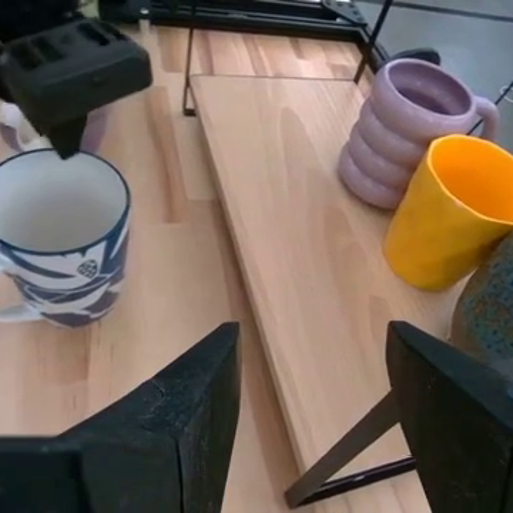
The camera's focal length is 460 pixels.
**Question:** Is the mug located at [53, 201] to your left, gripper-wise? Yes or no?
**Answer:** Yes

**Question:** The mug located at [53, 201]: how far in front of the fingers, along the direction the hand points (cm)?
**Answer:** 19.8 cm

